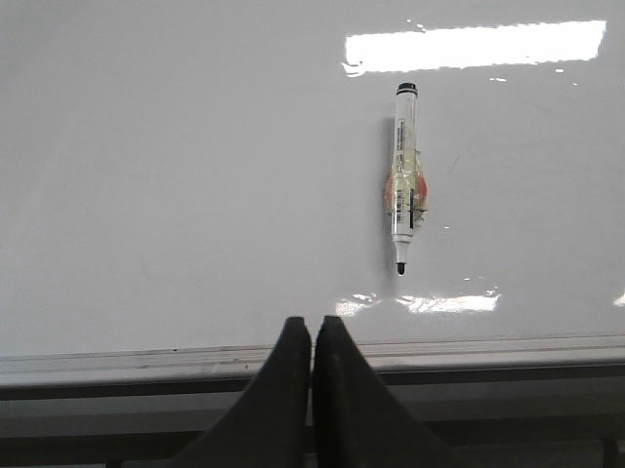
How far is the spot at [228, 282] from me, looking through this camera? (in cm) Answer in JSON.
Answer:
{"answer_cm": 33.7}
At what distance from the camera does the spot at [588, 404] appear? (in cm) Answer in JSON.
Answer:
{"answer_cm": 35.2}
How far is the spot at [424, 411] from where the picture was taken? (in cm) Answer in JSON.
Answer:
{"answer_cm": 34.7}
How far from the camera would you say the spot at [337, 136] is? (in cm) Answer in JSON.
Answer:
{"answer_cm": 36.6}
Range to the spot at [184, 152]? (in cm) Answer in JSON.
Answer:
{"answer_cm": 36.2}
